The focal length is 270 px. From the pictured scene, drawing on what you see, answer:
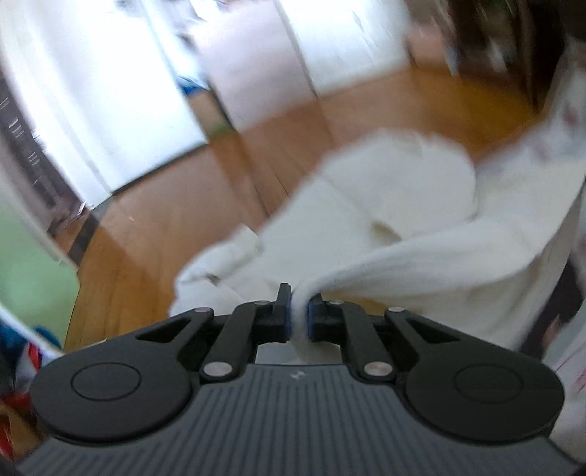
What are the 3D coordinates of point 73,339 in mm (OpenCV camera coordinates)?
(-725, 329, 614)

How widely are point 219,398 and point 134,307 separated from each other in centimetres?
69.5

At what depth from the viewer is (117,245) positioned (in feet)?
2.88

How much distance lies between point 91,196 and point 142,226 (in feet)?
3.19

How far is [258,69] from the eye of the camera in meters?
1.12

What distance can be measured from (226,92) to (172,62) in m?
0.36

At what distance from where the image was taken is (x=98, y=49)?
879 millimetres

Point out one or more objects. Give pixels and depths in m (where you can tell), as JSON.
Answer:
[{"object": "wooden floor", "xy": [154, 238], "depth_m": 0.789}, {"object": "white fleecy garment", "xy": [385, 205]}]

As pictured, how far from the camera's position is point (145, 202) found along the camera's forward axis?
103.7 centimetres

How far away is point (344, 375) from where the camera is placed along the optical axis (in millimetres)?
63

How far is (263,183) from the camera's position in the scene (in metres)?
0.76

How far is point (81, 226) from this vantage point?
128.8 centimetres

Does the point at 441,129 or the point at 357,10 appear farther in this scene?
the point at 357,10

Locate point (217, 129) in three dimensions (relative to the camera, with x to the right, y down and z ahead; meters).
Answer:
(-0.420, -0.570, 1.316)

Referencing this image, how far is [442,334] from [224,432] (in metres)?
0.07

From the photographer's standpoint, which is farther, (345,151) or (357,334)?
(345,151)

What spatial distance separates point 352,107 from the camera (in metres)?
0.95

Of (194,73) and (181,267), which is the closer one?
(181,267)
